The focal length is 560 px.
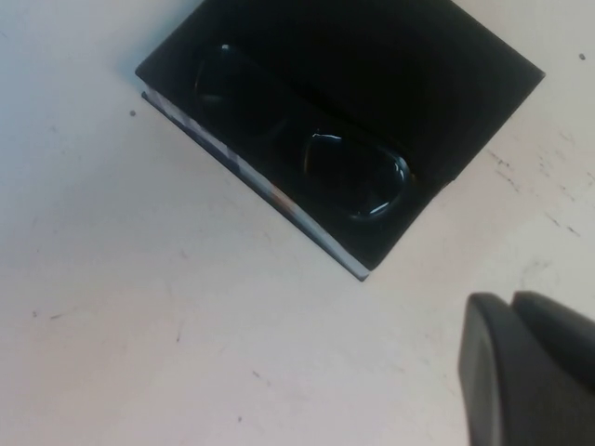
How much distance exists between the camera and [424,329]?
322 millimetres

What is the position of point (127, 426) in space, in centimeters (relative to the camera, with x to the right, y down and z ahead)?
(-9.1, 10.3, 30.7)

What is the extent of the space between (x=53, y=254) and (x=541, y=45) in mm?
322

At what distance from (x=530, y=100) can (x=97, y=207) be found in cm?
26.9

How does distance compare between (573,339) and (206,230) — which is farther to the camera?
(206,230)

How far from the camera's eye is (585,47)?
35.7 cm

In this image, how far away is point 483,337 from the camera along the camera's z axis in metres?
0.096

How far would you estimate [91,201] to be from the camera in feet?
1.087

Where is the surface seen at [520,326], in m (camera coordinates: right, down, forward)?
(0.038, 0.016, 0.097)

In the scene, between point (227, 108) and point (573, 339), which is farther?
point (227, 108)

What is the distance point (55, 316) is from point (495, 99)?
0.263 meters

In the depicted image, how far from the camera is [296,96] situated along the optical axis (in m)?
0.305

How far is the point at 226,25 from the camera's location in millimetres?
312

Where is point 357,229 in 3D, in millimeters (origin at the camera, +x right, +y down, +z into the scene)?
(32, -3, 295)

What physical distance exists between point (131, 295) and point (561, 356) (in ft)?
0.873

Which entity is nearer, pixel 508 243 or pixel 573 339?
pixel 573 339

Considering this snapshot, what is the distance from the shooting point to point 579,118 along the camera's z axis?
34.8cm

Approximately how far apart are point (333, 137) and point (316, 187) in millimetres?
29

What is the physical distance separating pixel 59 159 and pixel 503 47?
25.5cm

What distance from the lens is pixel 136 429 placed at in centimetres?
30.6

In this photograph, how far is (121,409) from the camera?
0.308 meters
